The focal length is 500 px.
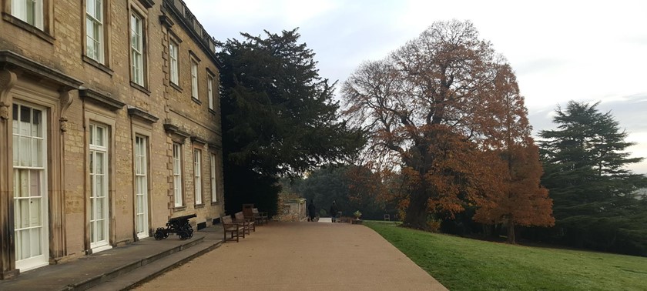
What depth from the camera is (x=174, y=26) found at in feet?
54.0

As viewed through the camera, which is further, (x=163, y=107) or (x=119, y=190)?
(x=163, y=107)

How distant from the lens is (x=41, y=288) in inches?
256

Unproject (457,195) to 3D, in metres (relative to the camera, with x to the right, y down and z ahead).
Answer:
(7.39, 2.79, 27.58)

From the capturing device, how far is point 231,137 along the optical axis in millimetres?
22453

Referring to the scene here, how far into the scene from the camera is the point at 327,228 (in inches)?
784

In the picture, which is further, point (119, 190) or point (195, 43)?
point (195, 43)

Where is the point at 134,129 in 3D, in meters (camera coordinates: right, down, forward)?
(-4.77, -0.40, 12.57)

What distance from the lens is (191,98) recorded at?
712 inches

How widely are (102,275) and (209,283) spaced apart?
1626 millimetres

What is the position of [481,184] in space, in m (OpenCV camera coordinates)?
(7.99, 1.97, 25.28)

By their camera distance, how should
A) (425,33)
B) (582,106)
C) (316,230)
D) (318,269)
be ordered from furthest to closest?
1. (582,106)
2. (425,33)
3. (316,230)
4. (318,269)

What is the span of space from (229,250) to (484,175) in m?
16.4

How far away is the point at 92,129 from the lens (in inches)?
420

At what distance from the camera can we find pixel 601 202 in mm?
38250

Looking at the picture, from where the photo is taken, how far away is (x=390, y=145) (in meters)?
26.5

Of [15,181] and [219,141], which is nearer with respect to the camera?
[15,181]

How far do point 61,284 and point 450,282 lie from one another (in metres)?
5.92

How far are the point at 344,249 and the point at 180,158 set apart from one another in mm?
6926

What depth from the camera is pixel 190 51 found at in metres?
18.3

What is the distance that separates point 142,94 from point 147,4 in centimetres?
266

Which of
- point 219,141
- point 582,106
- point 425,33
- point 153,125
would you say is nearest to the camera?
point 153,125

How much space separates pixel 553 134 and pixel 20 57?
43.3 meters
